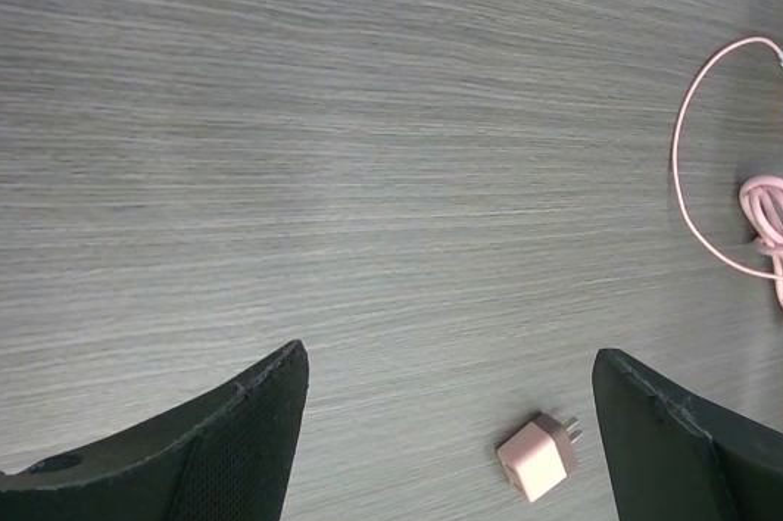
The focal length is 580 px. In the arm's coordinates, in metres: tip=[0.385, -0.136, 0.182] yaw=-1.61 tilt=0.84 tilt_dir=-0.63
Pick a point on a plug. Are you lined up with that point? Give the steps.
Plug: at (536, 458)
Where the gripper would land if lowered vertically: (281, 257)
Error right in the picture ≈ 0.150 m
Error up in the picture ≈ -0.144 m
Picture right, in the arm's axes = (cos(yaw), sin(yaw)) = (cos(-1.61), sin(-1.61)) = (-0.039, -0.999)
Picture up, in the arm's axes = (-sin(yaw), cos(yaw)) = (0.999, -0.039)
Move = error right × picture right + error up × picture up = 0.150 × (-0.039, -0.999) + (-0.144) × (0.999, -0.039) = (-0.150, -0.144) m
Target = tip + move = (0.385, -0.136) + (-0.150, -0.144) = (0.235, -0.280) m
Distance to move = √((-0.150)² + (-0.144)²) = 0.208 m
Lined up (within 0.02 m)? 0.208 ≥ 0.02, so no
